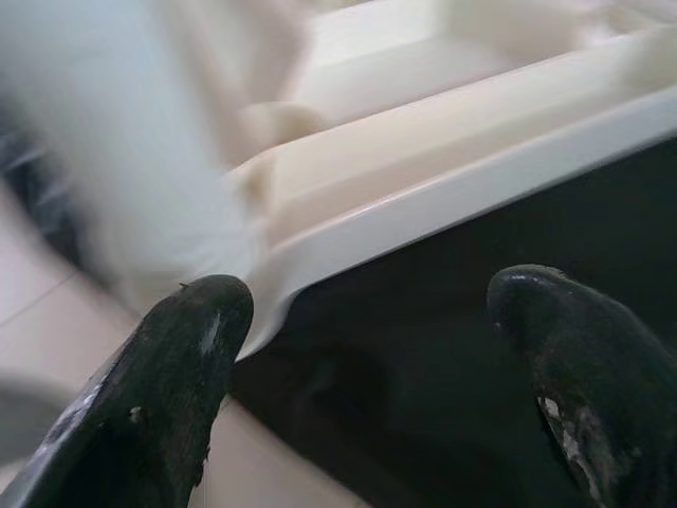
[INFO] distance camera to the point at x=601, y=448: 7 centimetres
[INFO] the point at x=624, y=429 depth value: 6 centimetres
[INFO] the point at x=504, y=278 distance from viewpoint: 10 centimetres
[INFO] estimated depth of the point at x=162, y=481: 6 centimetres
[INFO] the point at x=126, y=377 distance from viewpoint: 6 centimetres
[INFO] camera depth of the point at x=613, y=303: 7 centimetres
[INFO] distance the point at x=613, y=303 to the point at x=162, y=481: 8 centimetres
